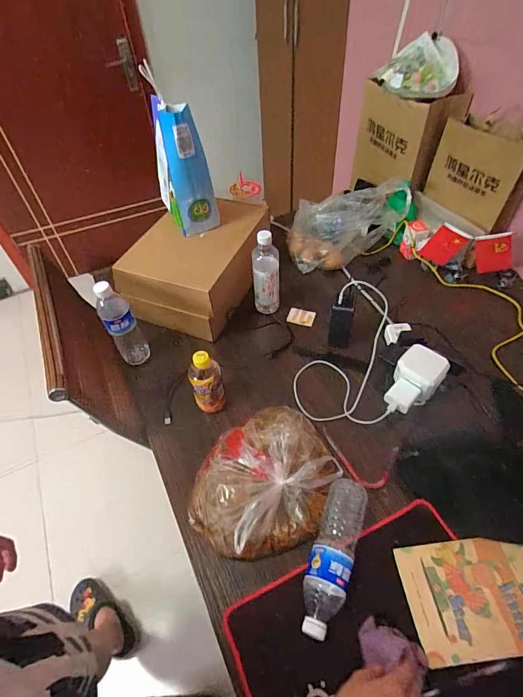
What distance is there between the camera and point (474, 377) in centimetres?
79.6

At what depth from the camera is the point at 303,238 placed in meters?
1.097

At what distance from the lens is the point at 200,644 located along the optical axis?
117.0 centimetres

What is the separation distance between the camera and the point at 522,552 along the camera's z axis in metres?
0.589

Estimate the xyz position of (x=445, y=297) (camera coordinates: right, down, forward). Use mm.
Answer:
(488, -135, 990)

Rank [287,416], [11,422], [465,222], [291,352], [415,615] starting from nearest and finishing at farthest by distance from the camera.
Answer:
1. [415,615]
2. [287,416]
3. [291,352]
4. [465,222]
5. [11,422]

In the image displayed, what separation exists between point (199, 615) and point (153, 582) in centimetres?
18.7

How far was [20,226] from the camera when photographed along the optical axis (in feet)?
6.715

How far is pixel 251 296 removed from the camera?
1013 millimetres

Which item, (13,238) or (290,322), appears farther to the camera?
(13,238)

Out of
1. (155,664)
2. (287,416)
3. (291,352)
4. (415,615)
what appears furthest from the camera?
(155,664)

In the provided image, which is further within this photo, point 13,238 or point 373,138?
point 13,238

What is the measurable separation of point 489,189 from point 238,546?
1.013m

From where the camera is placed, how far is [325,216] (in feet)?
3.407

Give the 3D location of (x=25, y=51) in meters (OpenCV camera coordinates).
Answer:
(-0.594, -0.746, 0.941)

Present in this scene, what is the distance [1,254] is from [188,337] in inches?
69.31

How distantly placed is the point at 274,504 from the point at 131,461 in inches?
45.97

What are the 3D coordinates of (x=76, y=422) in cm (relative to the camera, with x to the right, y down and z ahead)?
(-83.3, 33.2, 168.1)

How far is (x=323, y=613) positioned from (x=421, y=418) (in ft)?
1.318

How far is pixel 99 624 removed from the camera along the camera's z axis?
39.77 inches

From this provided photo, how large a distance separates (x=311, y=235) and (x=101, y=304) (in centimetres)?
60.9

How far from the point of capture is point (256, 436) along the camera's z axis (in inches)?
28.28

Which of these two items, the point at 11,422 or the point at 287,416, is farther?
the point at 11,422
